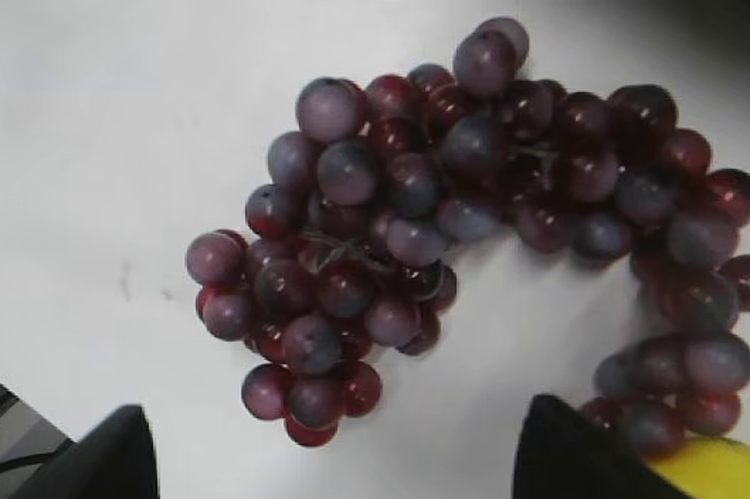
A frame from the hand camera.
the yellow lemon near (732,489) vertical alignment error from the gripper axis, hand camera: down 48 mm
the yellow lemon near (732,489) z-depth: 189 mm
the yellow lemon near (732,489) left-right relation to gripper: right
